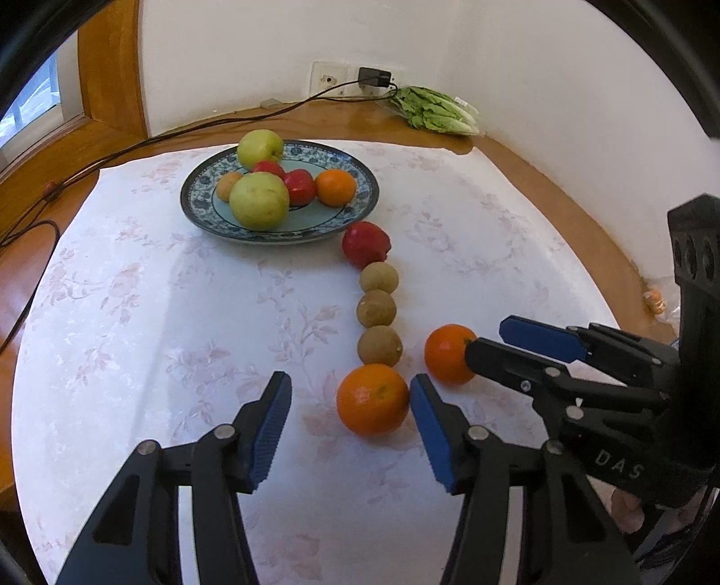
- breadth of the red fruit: 1.3 inches.
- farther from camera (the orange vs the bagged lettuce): The bagged lettuce.
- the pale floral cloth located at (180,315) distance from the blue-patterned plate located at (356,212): 6.0 inches.
